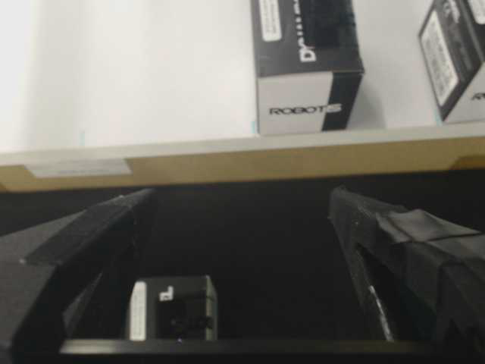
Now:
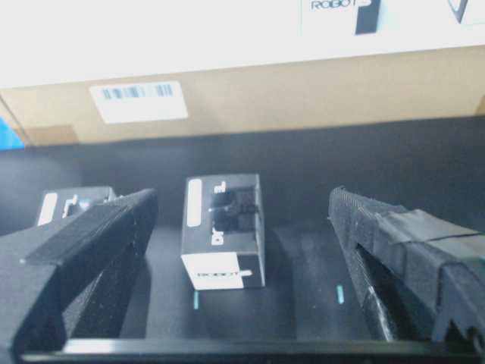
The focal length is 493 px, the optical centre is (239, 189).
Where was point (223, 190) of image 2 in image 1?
[170, 298]
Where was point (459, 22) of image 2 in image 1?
[443, 119]
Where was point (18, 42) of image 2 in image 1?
out of view
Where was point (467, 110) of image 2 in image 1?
[442, 167]
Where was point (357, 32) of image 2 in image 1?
[325, 130]
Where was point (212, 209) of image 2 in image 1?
[158, 321]
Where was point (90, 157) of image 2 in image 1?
[22, 211]
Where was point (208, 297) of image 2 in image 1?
out of view
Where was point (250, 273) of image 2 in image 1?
out of view
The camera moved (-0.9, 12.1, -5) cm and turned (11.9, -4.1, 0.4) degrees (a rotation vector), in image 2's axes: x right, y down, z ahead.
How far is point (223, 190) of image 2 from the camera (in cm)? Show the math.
Match in image 1: (170, 298)
Lens distortion: small
With the camera's turn undone = (170, 298) rotated by (-11.9, 4.1, -0.4) degrees = (203, 411)
Parallax in y = 411 - 190 = 221 px
Pixels from centre = 411 - 189 = 222 px
Depth = (focal length · move down - pixels from centre · move ahead) / parallax = (493 · 12.1 - 222 · (-5)) / 221 = (5965.3 - (-1110)) / 221 = 7075.3 / 221 = 32.0 cm
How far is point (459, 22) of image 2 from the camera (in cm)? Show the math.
Match in image 1: (443, 119)
Lens distortion: small
With the camera's turn undone = (443, 119) rotated by (-11.9, 4.1, -0.4) degrees = (484, 220)
Parallax in y = 220 - 22 = 198 px
Pixels from centre = 220 - 189 = 31 px
Depth = (focal length · move down - pixels from centre · move ahead) / parallax = (493 · 12.1 - 31 · (-5)) / 198 = (5965.3 - (-155)) / 198 = 6120.3 / 198 = 30.9 cm
